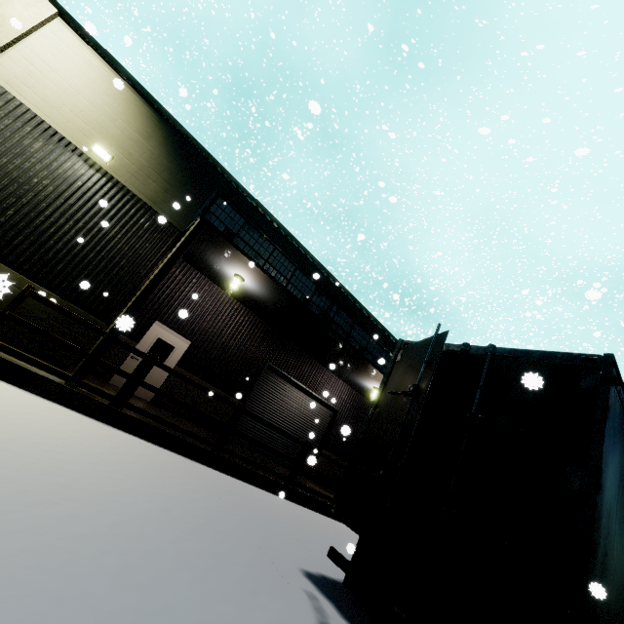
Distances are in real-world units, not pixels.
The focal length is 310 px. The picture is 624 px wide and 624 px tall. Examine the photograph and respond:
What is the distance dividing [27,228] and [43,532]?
8.30m

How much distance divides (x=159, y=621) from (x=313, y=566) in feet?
10.3

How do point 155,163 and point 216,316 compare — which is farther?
point 216,316

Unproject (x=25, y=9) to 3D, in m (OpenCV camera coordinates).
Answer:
(-7.03, -7.44, 7.66)

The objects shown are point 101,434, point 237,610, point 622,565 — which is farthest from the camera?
point 101,434

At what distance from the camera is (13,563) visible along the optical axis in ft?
6.18

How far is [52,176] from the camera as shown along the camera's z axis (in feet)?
26.3

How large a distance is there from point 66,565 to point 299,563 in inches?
129

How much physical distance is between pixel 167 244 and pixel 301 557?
8719 mm

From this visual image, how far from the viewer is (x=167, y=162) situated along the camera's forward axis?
966cm

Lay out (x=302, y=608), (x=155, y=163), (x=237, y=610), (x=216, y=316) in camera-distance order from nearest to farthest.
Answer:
(x=237, y=610) < (x=302, y=608) < (x=155, y=163) < (x=216, y=316)

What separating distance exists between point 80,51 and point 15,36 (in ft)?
4.41

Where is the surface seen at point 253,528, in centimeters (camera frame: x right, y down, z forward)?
(-89, 326, 469)

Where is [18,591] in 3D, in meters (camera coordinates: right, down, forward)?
(-1.62, 1.54, 1.72)

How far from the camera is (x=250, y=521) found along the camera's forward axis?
195 inches

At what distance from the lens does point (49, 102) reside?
8.02 m

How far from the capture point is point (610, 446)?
3.21 meters

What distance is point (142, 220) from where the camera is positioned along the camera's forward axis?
363 inches

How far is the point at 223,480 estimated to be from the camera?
6.66 metres

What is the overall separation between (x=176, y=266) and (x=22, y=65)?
627cm

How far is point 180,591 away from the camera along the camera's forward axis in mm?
2455

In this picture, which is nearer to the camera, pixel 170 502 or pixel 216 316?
pixel 170 502

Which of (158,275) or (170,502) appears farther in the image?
(158,275)
